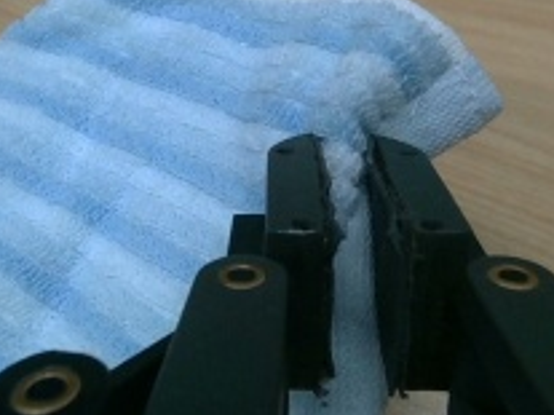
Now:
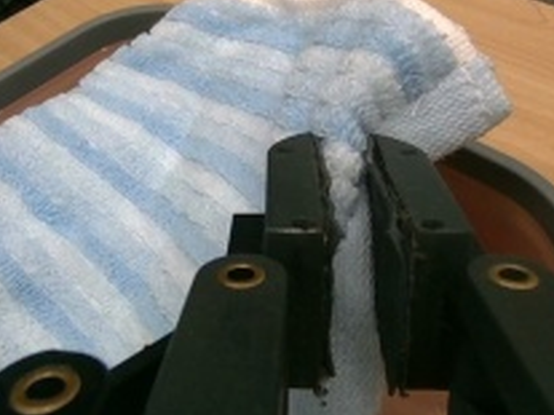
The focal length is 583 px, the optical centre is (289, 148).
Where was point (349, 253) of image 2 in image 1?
moved
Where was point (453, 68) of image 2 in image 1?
moved
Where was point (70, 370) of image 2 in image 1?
on the gripper
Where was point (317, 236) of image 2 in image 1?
on the gripper
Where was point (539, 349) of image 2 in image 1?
on the gripper
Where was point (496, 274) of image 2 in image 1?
on the gripper
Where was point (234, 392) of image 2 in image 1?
on the gripper
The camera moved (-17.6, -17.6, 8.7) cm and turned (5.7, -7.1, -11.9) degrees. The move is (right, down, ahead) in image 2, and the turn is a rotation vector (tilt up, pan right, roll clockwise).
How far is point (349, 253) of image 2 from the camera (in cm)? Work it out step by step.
Match in image 1: it moved, so can't triangulate
Estimated depth ≈ 9.7 cm
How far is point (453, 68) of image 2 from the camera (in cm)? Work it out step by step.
Match in image 1: it moved, so can't triangulate
Estimated depth ≈ 12.8 cm
